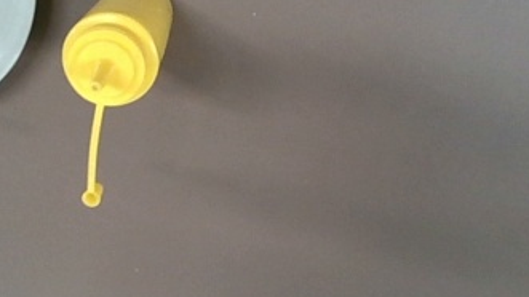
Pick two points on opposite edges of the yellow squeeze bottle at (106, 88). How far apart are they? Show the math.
Physical size ≈ 3.7 cm
Edges: (64, 69), (134, 100)
Size in pixels = √((134 − 64)² + (100 − 69)²) = 77 px
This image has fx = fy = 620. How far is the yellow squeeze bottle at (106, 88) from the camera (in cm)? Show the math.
Depth = focal length × physical size / size in pixels = 620 × 3.7 / 77 = 29.8 cm
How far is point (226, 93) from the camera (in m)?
0.452
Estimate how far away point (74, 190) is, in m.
0.490
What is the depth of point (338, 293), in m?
0.520
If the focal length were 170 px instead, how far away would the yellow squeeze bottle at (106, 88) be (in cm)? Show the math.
Depth = focal length × physical size / size in pixels = 170 × 3.7 / 77 = 8.2 cm
